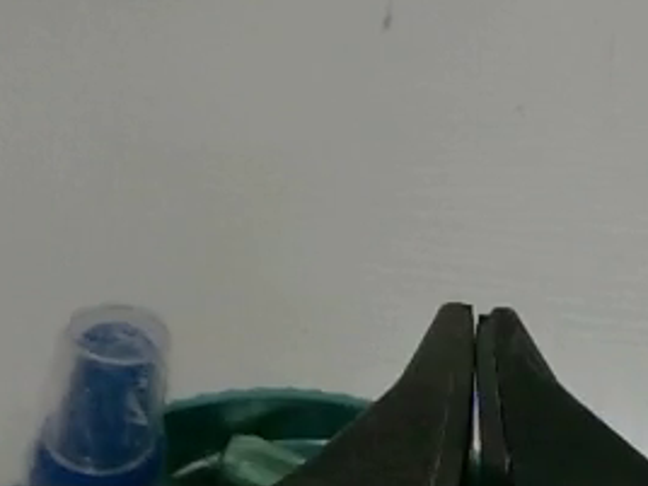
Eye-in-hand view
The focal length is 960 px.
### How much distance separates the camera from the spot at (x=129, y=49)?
34 centimeters

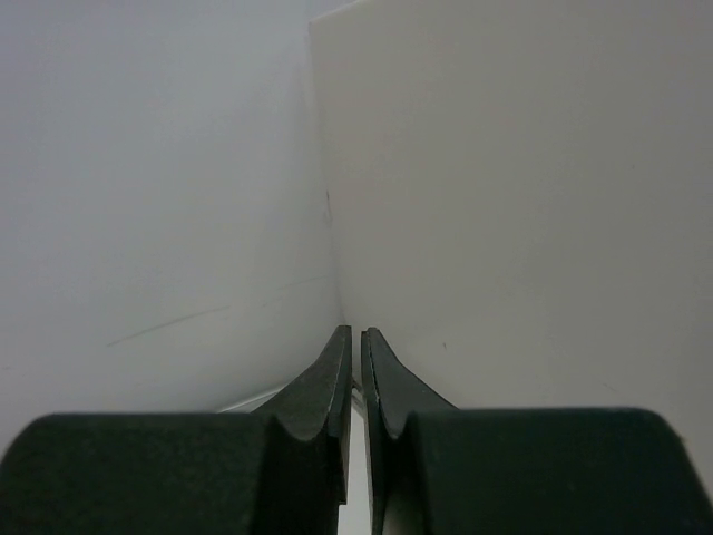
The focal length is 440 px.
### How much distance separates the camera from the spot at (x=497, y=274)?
44 centimeters

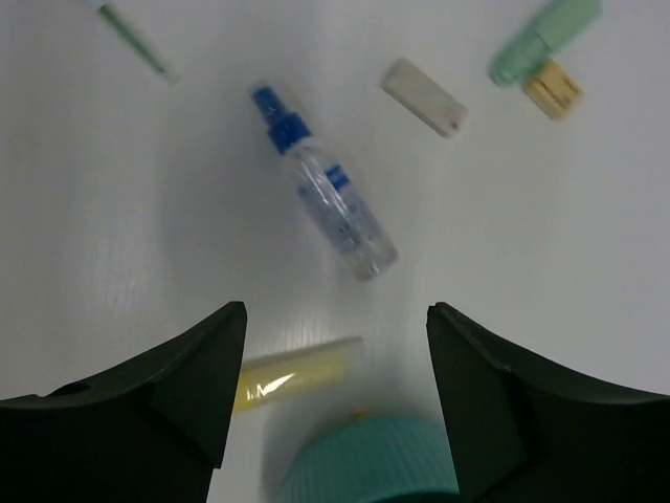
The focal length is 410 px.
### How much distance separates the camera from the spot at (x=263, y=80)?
25 centimeters

